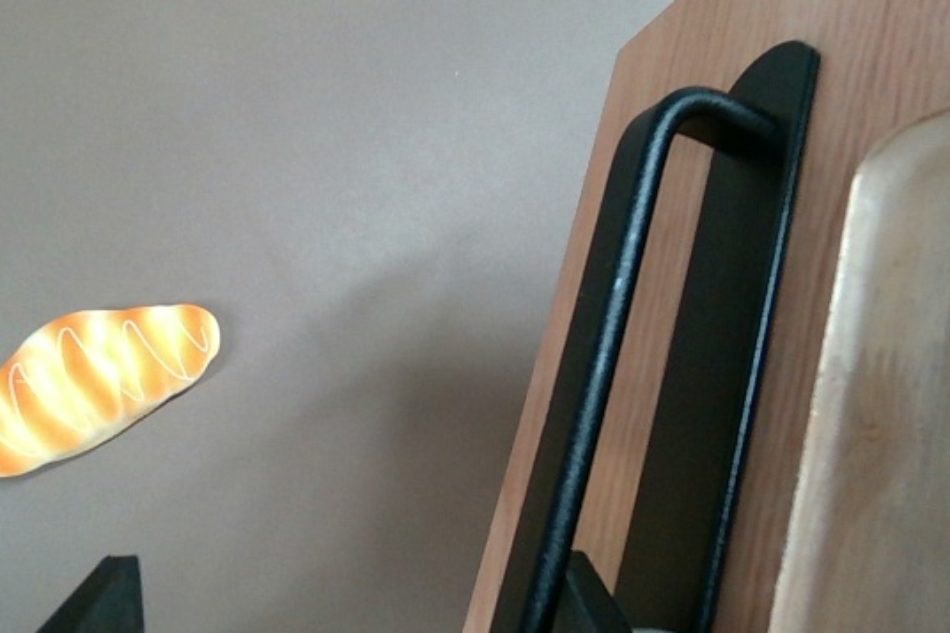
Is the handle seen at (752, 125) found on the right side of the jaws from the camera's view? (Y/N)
Y
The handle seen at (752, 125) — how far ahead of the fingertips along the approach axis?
Looks like 9 mm.
